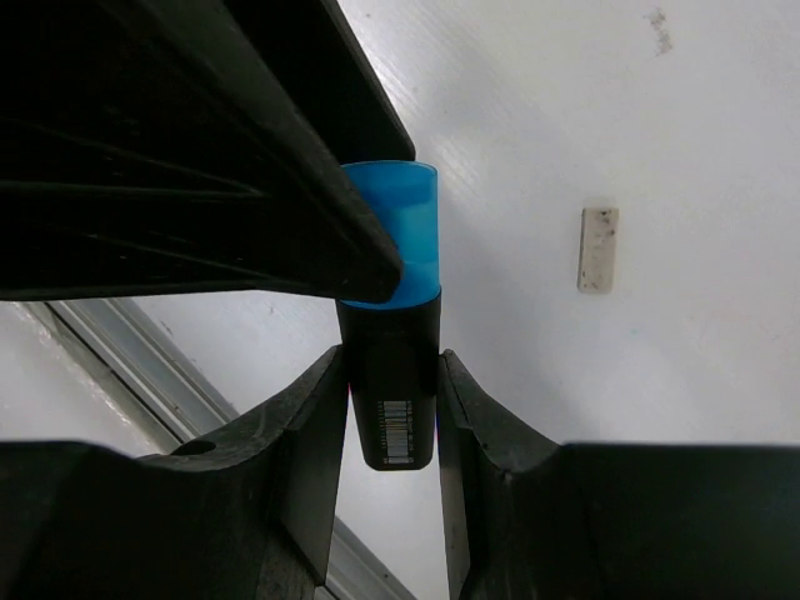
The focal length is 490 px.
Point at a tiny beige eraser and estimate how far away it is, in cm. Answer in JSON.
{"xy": [598, 228], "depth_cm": 30.9}
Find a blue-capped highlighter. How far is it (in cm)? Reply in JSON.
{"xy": [390, 338], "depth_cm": 12.7}
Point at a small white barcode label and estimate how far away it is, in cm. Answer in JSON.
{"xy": [395, 431], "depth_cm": 8.5}
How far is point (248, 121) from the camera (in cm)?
6.9
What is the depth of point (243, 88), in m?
0.066
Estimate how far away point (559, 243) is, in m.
0.323
